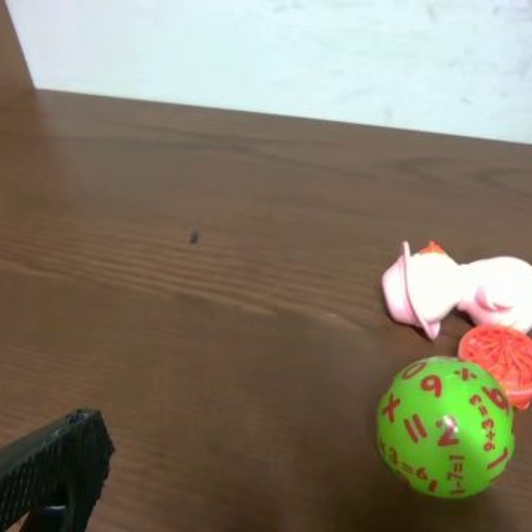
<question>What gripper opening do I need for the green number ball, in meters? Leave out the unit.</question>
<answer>0.060</answer>
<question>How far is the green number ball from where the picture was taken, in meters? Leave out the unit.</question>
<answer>0.207</answer>
